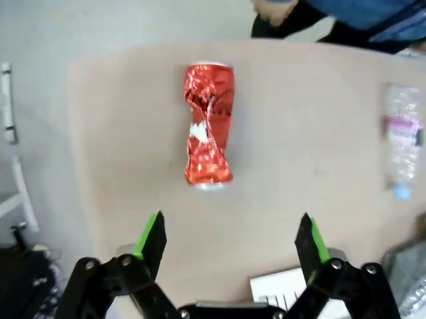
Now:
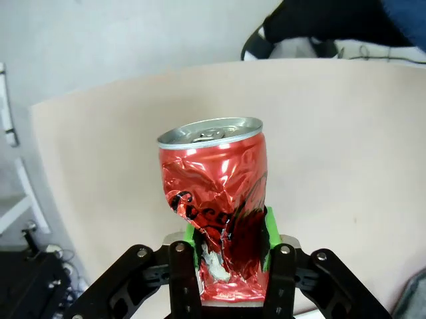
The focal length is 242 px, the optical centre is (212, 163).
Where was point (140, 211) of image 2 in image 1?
[141, 146]
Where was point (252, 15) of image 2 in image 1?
[243, 34]
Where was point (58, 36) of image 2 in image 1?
[65, 42]
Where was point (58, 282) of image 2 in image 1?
[44, 280]
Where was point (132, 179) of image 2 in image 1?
[137, 119]
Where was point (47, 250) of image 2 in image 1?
[35, 248]
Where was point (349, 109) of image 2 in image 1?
[302, 75]
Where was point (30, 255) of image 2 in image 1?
[18, 252]
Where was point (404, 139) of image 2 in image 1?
[354, 103]
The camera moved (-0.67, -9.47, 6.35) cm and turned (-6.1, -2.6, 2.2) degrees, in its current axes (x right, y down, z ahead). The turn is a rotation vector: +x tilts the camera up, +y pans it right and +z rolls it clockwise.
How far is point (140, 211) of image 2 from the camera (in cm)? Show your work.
In image 1: (141, 146)
Lens distortion: small
With the camera's turn undone = (141, 146) rotated by (6.1, 2.6, -2.2) degrees = (151, 123)
Shift in y = 123 − 211 = -88 px
Pixels from centre = 123 − 163 = -40 px
Depth = (focal length × move down − pixels from centre × move ahead) / shift = (242 × (-9.47) − (-40) × 6.35) / (-88) = (-2291.74 − (-254)) / (-88) = -2037.74 / (-88) = 23.2 cm
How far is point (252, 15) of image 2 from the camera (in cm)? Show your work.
In image 1: (243, 34)
Lens distortion: too large to triangulate
Depth ≈ 89.8 cm
